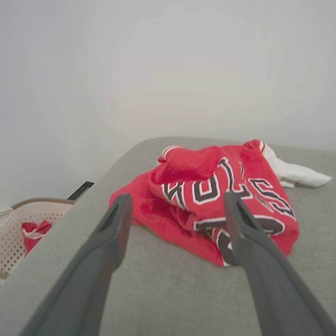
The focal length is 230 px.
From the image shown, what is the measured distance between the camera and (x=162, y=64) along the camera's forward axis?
2.120 ft

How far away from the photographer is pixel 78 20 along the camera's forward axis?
66.5cm

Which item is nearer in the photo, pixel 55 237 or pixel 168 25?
pixel 55 237

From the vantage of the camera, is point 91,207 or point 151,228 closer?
point 151,228

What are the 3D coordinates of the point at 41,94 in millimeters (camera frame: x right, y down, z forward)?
(-393, -231, 746)

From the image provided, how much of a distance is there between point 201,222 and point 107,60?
64.2 cm

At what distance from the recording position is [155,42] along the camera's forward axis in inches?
24.59

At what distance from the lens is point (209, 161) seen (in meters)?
0.271

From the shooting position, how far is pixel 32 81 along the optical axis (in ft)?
2.321

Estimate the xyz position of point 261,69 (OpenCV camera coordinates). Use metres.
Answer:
(0.235, -0.247, 0.569)

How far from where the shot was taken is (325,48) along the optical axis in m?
0.503

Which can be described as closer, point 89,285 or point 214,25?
point 89,285

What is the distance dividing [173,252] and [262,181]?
139 millimetres

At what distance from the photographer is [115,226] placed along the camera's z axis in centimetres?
8.6

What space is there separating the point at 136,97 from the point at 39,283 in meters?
0.584

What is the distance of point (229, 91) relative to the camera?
2.034ft

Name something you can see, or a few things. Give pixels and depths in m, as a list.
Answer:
- shirt (182, 186): 0.235 m

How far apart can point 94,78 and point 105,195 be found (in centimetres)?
49.9
